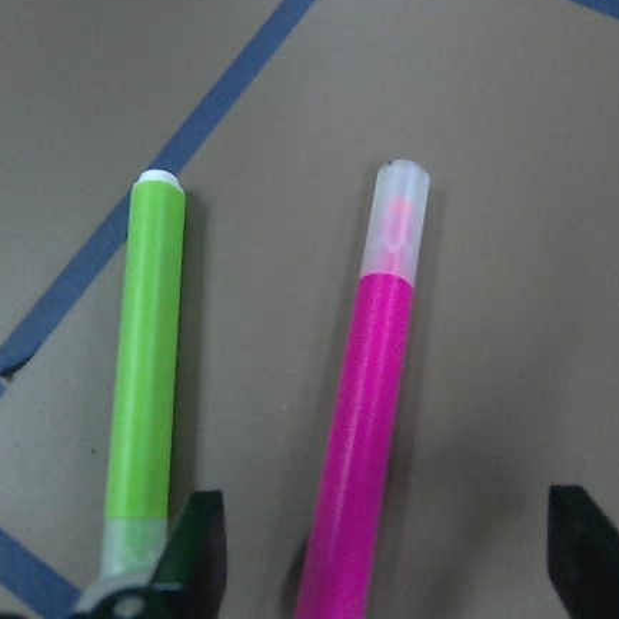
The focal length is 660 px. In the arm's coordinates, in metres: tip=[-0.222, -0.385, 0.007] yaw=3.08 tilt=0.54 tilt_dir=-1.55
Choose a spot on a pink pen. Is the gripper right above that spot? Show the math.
Pink pen: at (362, 446)
Spot straight below the gripper: (383, 516)
Offset right in the picture ≈ -0.004 m
Offset up in the picture ≈ 0.016 m
Picture right, in the arm's axes = (cos(yaw), sin(yaw)) = (cos(3.08), sin(3.08)) = (-0.998, 0.062)
Picture up, in the arm's axes = (-sin(yaw), cos(yaw)) = (-0.062, -0.998)
Move = offset right · picture right + offset up · picture up = -0.004 · (-0.998, 0.062) + 0.016 · (-0.062, -0.998) = (0.003, -0.016) m
New position = tip + move = (-0.222, -0.385) + (0.003, -0.016) = (-0.219, -0.401) m
Length of the move = √(0.003² + (-0.016)²) = 0.016 m
Lined up (within 0.02 m)? 0.016 < 0.02, so yes
